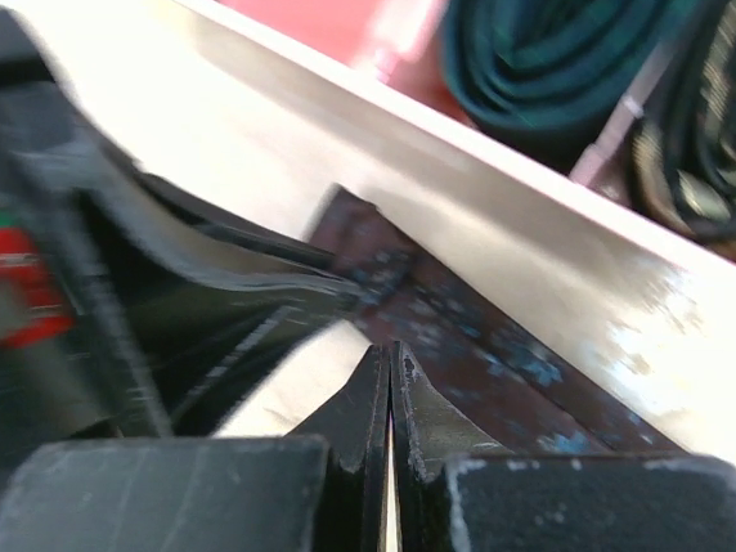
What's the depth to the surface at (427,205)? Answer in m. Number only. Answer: 0.211
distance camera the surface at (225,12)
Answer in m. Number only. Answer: 0.150
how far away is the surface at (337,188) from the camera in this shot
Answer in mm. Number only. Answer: 223
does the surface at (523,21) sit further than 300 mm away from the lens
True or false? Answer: False.
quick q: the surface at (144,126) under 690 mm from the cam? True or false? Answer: True.
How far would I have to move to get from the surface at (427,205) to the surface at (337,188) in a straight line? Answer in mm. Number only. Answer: 41
